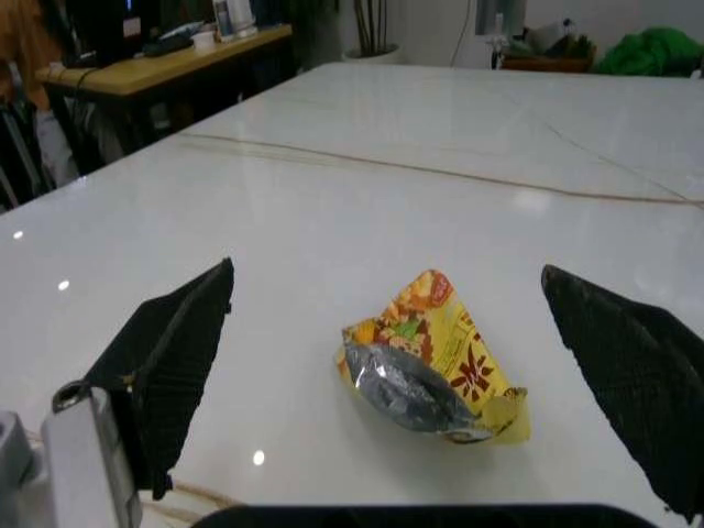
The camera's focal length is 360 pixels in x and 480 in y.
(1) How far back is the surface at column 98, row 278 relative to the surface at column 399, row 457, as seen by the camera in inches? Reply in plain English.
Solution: Around 6.0 inches deeper.
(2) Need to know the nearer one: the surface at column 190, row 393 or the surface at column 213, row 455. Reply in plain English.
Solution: That's the surface at column 190, row 393.
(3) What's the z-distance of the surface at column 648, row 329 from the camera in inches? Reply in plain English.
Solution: I'd say 3.1 inches.
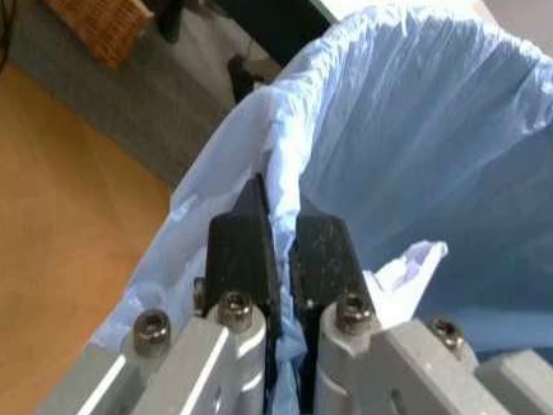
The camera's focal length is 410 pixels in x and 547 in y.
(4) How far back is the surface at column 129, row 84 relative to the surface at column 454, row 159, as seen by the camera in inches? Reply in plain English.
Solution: Around 32.3 inches deeper.
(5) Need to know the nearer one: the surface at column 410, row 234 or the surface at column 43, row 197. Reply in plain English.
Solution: That's the surface at column 410, row 234.
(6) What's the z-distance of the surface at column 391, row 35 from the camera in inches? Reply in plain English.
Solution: I'd say 7.0 inches.
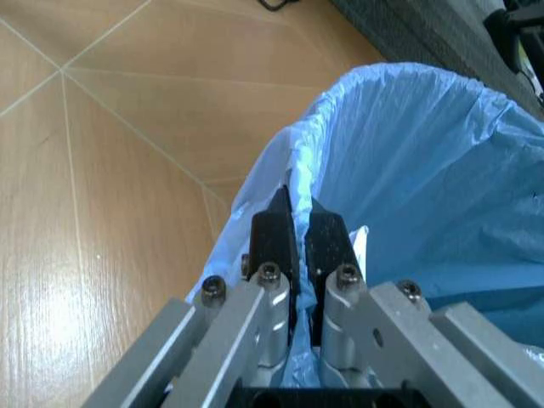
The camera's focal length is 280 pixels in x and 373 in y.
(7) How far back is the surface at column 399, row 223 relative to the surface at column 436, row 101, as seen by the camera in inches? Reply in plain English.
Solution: Around 2.2 inches deeper.
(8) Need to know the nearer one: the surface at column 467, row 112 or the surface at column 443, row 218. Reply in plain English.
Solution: That's the surface at column 467, row 112.
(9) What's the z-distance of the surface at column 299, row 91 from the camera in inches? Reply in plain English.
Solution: I'd say 21.0 inches.
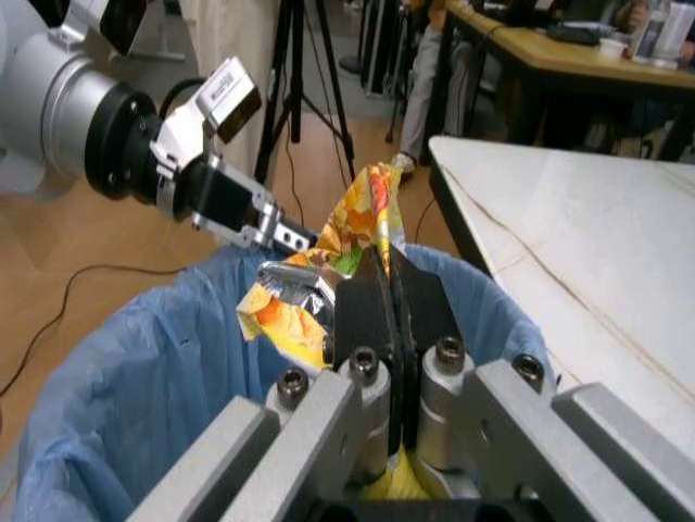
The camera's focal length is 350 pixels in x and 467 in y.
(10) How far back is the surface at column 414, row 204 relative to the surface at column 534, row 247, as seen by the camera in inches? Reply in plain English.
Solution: Around 64.0 inches deeper.
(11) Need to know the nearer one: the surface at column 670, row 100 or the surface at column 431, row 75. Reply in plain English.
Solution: That's the surface at column 670, row 100.
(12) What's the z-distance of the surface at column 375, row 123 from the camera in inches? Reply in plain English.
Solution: I'd say 104.6 inches.
